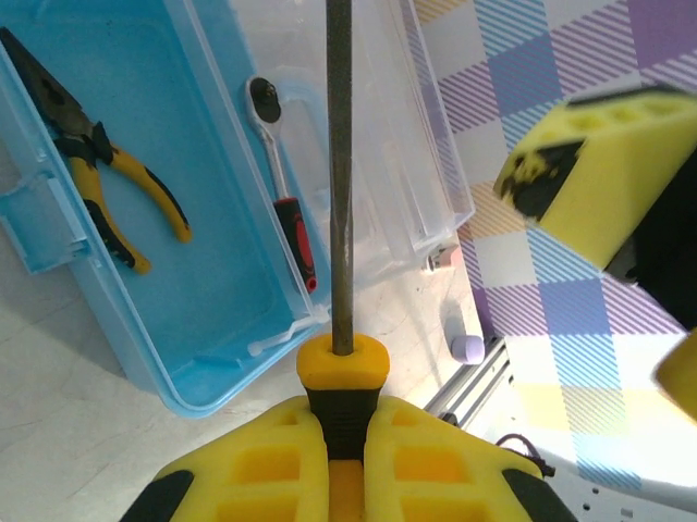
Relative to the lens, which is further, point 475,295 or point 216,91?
point 475,295

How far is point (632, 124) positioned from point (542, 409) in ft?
2.384

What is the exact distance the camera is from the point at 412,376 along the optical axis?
52.3 centimetres

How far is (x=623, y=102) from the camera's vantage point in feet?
0.417

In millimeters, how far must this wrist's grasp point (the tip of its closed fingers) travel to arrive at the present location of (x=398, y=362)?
426

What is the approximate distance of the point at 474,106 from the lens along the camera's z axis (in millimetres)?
656

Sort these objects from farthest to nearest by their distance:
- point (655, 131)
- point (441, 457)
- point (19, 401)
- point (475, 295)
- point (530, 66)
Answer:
point (475, 295) > point (530, 66) > point (19, 401) > point (655, 131) > point (441, 457)

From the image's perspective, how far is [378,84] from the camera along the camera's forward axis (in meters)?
0.541

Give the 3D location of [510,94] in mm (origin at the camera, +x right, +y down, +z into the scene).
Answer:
(245, -246, 619)

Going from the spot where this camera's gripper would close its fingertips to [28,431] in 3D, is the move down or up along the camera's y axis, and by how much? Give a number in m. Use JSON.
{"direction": "down", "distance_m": 0.061}

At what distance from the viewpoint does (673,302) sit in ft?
0.469

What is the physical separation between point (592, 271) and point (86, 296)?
2.066 feet

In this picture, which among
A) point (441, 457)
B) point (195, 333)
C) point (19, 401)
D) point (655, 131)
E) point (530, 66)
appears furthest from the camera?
point (530, 66)

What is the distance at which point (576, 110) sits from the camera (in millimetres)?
127

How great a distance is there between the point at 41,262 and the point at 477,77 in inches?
24.18

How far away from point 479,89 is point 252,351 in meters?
0.549

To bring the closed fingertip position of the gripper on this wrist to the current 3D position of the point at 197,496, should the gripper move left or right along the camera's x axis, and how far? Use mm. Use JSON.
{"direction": "left", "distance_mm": 20}

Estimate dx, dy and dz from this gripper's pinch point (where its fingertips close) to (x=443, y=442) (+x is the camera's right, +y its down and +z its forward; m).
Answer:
(0.016, -0.005, -0.022)

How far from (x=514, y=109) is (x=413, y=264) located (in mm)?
294

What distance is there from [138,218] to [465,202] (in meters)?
0.482

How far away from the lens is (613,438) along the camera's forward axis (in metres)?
0.665

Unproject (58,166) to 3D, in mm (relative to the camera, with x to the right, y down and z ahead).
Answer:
(-137, -46, 204)

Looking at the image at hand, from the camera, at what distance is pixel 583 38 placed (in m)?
0.547

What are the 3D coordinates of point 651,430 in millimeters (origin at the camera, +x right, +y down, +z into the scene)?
(458, 249, 626)

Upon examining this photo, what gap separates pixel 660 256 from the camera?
0.475 feet

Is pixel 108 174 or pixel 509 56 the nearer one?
pixel 108 174
